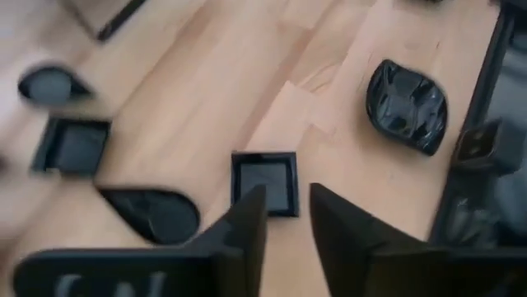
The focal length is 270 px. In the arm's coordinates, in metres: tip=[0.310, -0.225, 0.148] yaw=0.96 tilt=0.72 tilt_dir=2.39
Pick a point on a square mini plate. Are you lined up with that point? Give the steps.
Square mini plate: at (260, 168)
Where the gripper would land if lowered vertically: (257, 229)
Error right in the picture ≈ 0.001 m
Error up in the picture ≈ 0.056 m
Picture right, in the arm's axes = (cos(yaw), sin(yaw)) = (cos(0.96), sin(0.96)) = (0.574, 0.819)
Picture up, in the arm's axes = (-sin(yaw), cos(yaw)) = (-0.819, 0.574)
Move = error right × picture right + error up × picture up = 0.001 × (0.574, 0.819) + 0.056 × (-0.819, 0.574) = (-0.045, 0.033) m
New position = tip + move = (0.310, -0.225) + (-0.045, 0.033) = (0.265, -0.192) m
Length of the move = √((-0.045)² + 0.033²) = 0.056 m
Lined up (within 0.02 m)? 0.056 ≥ 0.02, so no
